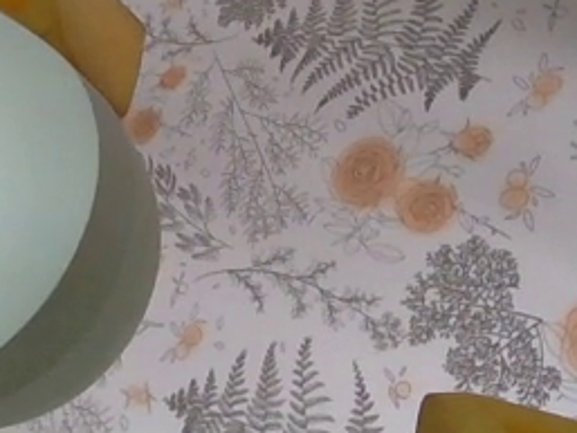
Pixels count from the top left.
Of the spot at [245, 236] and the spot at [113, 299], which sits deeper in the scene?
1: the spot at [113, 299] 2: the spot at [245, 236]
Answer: 2
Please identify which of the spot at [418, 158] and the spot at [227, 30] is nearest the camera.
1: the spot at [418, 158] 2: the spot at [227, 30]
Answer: 1
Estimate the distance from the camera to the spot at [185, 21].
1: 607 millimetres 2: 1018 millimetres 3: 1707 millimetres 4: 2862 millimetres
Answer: 1
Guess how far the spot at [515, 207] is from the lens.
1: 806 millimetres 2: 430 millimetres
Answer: 2
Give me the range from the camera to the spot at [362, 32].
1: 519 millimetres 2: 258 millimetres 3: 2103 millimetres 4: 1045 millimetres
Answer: 1
